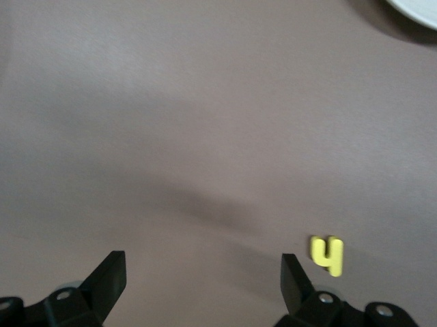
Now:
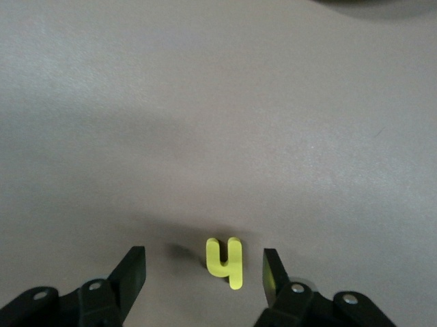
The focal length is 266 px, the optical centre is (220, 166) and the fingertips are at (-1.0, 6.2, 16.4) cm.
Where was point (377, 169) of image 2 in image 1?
out of view
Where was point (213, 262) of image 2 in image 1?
[319, 255]
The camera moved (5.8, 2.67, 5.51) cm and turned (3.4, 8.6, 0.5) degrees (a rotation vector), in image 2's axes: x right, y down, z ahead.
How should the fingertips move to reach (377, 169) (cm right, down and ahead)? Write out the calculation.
In image 1: out of view, so can't triangulate
Depth ≈ 17.8 cm
Right of the camera ≈ 10.7 cm
Down from the camera ≈ 0.2 cm
From the fingertips = (right, down, depth) − fingertips = (10.7, 0.2, 17.8) − (-1.0, 6.2, 16.4) = (11.7, -6.0, 1.4) cm
Would closing now pinch that exact spot? no
